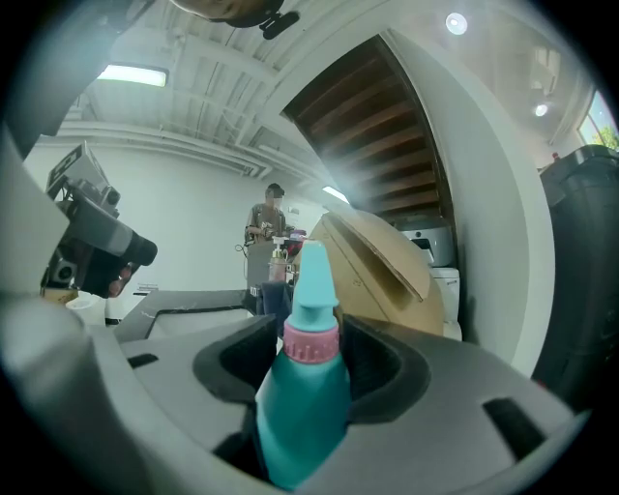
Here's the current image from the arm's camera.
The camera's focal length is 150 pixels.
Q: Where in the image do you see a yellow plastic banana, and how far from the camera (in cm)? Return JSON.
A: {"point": null, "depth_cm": null}
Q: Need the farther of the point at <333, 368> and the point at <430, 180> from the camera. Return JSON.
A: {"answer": "point at <430, 180>"}
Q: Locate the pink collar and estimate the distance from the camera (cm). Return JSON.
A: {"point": [311, 344], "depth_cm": 6.4}
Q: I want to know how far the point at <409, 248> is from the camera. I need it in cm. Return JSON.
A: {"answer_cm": 40.2}
